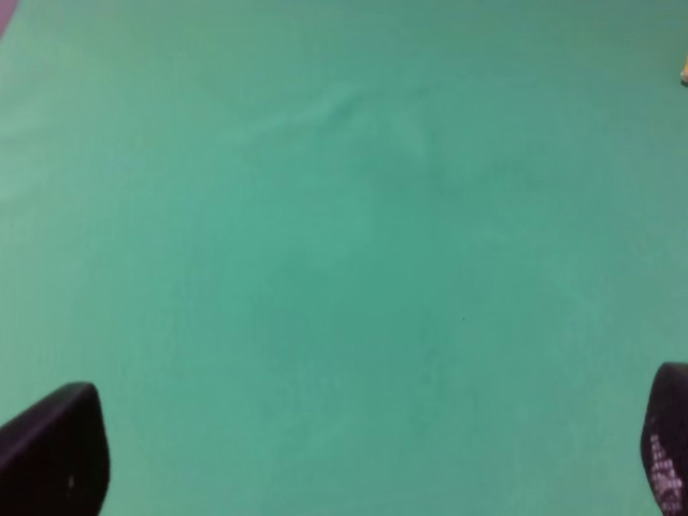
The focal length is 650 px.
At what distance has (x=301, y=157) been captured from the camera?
449 millimetres

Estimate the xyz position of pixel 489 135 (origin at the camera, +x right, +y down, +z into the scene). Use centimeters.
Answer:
(10.6, -8.6, 47.4)

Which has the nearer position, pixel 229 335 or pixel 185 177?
pixel 229 335

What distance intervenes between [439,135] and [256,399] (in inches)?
9.09

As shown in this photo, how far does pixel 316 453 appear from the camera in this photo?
343 mm

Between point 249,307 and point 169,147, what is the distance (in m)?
0.135

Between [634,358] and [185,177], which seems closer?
[634,358]

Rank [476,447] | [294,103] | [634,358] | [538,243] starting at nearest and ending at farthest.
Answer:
[476,447] → [634,358] → [538,243] → [294,103]

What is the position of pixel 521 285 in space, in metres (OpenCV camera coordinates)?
(0.111, 0.019, 0.407)

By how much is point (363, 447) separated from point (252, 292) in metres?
0.112

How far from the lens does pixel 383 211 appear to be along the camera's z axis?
0.430 meters

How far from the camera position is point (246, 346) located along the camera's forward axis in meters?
0.372

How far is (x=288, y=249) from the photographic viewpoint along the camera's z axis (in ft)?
1.341

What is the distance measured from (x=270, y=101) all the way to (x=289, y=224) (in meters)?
0.108

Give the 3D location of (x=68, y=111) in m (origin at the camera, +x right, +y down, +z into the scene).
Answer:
(-0.189, -0.099, 0.454)

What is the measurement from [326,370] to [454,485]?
90 mm

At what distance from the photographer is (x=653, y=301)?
40.8cm

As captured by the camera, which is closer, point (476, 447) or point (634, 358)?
point (476, 447)

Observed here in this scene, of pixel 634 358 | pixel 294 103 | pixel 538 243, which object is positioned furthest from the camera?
pixel 294 103

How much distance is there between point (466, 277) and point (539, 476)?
122 mm

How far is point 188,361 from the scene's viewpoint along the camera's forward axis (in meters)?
0.365

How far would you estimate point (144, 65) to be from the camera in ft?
1.588

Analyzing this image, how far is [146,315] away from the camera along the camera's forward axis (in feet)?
1.239
